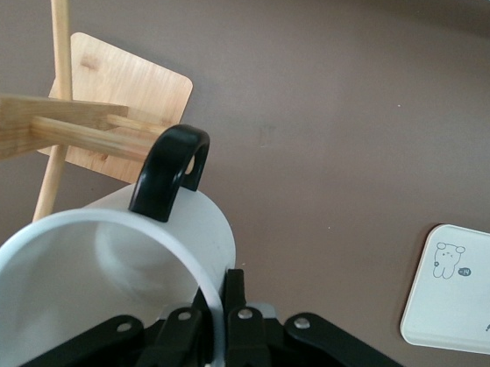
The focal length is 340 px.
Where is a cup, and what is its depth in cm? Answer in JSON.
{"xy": [83, 266], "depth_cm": 16.9}
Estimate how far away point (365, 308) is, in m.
0.56
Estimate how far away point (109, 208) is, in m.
0.12
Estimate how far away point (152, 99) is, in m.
0.45
